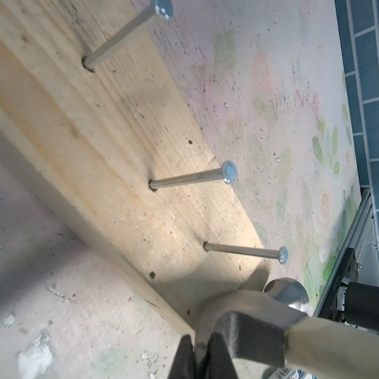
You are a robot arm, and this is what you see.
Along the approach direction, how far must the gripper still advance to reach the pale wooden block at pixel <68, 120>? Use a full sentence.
The forward offset of the pale wooden block at pixel <68, 120> from the gripper's fingertips along the approach axis is 3.3 centimetres.
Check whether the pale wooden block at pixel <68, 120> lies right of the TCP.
no
